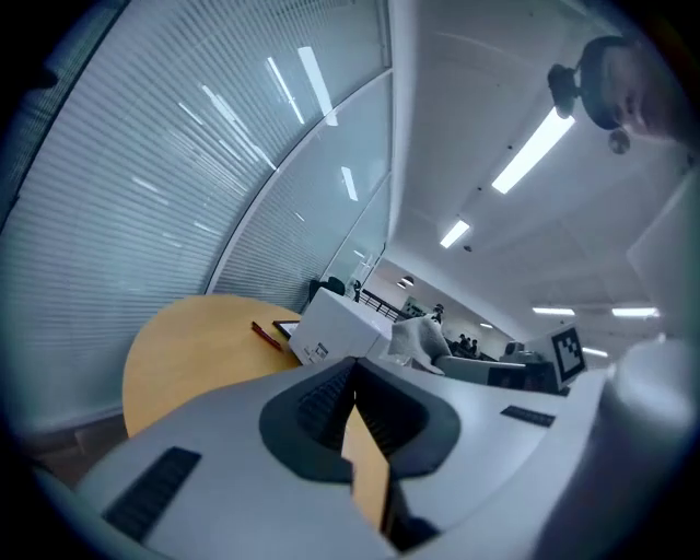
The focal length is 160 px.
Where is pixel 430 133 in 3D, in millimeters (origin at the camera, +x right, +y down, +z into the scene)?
(1064, -1960, 1661)

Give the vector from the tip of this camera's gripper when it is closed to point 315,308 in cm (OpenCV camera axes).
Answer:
(-12.4, 4.3, 41.9)

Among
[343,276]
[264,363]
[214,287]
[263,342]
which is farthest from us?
[343,276]

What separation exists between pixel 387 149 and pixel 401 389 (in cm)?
176.9

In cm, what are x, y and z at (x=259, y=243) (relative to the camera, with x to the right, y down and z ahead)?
(-44.9, -17.9, 74.3)

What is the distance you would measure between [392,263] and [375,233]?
200.3 cm

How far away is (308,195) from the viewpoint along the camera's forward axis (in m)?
0.850

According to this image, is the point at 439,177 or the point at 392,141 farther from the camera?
the point at 439,177

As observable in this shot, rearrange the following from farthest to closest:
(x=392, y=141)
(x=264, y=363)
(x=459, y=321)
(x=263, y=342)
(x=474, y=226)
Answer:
(x=459, y=321) → (x=474, y=226) → (x=392, y=141) → (x=263, y=342) → (x=264, y=363)

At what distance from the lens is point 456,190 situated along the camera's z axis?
229.2 cm

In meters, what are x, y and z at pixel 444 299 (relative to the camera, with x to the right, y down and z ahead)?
(2.610, 0.546, 4.240)

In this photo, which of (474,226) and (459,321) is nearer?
(474,226)

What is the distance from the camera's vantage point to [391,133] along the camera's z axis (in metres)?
1.144

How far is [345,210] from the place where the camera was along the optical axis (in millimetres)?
1303

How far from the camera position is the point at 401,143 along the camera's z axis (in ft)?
4.497

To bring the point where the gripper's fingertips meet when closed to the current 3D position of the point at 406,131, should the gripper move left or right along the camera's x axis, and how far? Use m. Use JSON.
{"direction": "right", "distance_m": 0.546}

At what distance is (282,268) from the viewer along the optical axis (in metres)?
1.015

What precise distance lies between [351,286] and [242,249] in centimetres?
228.8

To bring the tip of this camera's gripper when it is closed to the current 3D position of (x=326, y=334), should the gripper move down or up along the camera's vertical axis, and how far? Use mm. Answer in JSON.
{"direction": "down", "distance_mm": 110}

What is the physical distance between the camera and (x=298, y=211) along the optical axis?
857 mm

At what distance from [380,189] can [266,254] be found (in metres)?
1.401

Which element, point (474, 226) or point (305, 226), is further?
point (474, 226)

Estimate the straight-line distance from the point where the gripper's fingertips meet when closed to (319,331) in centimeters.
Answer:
40.9

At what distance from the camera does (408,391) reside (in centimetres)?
6.8

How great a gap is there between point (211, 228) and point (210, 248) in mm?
85

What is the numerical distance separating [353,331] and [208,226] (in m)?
0.615

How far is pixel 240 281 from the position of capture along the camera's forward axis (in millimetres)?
745
